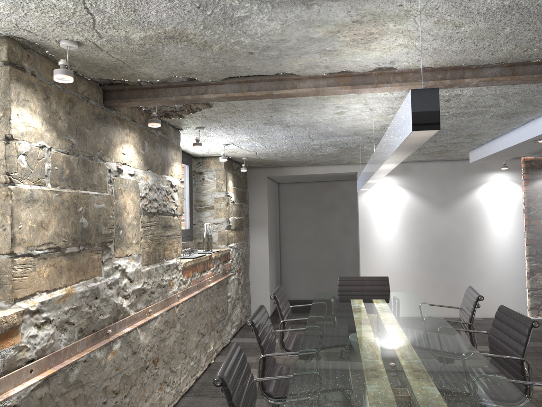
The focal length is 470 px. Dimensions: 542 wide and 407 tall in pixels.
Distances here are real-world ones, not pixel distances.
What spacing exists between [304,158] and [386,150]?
400 cm

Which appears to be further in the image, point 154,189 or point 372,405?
point 154,189

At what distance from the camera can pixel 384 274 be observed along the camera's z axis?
21.4 feet

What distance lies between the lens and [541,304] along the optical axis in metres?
5.83

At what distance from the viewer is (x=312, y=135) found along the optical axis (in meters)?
4.25

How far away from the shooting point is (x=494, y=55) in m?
2.22

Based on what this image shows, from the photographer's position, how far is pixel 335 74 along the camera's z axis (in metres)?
2.45

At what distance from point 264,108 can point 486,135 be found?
246 centimetres

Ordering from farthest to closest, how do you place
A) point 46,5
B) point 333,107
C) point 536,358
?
point 536,358
point 333,107
point 46,5

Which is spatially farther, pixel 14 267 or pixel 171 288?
pixel 171 288

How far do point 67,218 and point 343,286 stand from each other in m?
2.88

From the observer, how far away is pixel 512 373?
2603 mm

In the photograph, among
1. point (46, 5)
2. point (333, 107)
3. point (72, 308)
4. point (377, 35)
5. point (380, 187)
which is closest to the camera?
point (46, 5)

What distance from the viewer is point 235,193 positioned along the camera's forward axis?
19.6 ft

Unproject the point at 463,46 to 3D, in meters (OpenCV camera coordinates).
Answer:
(0.86, -0.70, 2.09)

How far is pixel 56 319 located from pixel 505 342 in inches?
94.1

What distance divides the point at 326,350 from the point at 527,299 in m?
4.94

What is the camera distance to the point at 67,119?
2.23m

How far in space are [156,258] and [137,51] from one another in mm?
1634

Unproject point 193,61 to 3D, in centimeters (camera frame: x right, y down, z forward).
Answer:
(-36, -67, 221)

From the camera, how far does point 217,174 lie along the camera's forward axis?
548 cm

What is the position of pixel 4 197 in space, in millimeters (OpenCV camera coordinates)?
(-1036, -22, 1824)

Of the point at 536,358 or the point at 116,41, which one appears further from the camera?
the point at 536,358
